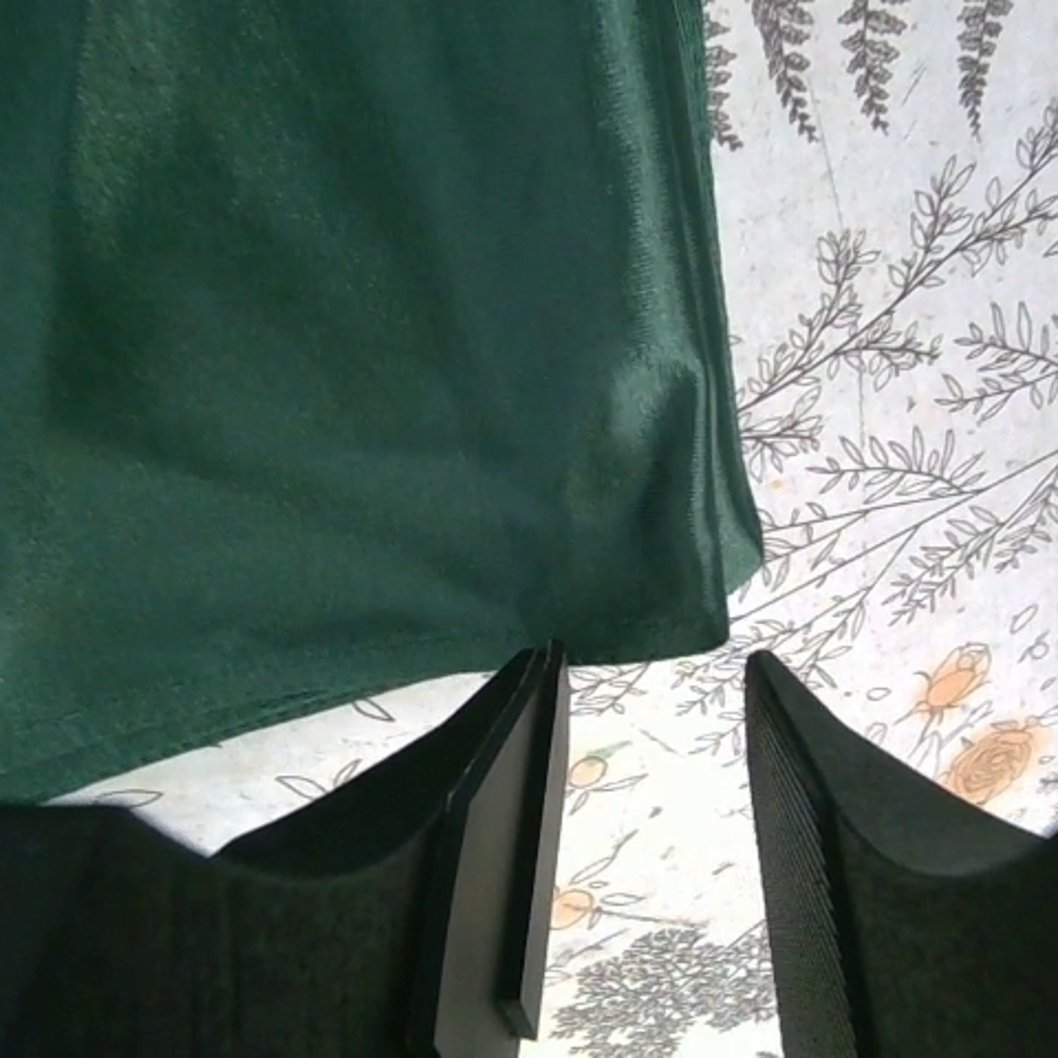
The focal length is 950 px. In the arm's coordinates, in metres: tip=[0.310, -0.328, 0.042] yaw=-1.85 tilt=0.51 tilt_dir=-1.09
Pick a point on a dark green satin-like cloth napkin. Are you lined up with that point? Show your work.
Dark green satin-like cloth napkin: at (228, 358)
Where the gripper would land: (603, 587)
Gap right in the picture ≈ -0.052 m
Gap up in the picture ≈ 0.047 m
Picture right, in the arm's axes = (cos(yaw), sin(yaw)) = (cos(-1.85), sin(-1.85)) = (-0.276, -0.961)
Picture up, in the arm's axes = (-sin(yaw), cos(yaw)) = (0.961, -0.276)
Move = gap right × picture right + gap up × picture up = -0.052 × (-0.276, -0.961) + 0.047 × (0.961, -0.276) = (0.060, 0.037) m
New position = tip + move = (0.310, -0.328) + (0.060, 0.037) = (0.370, -0.291) m
Distance to move = √(0.060² + 0.037²) = 0.070 m
Lined up (within 0.02 m)? 0.070 ≥ 0.02, so no
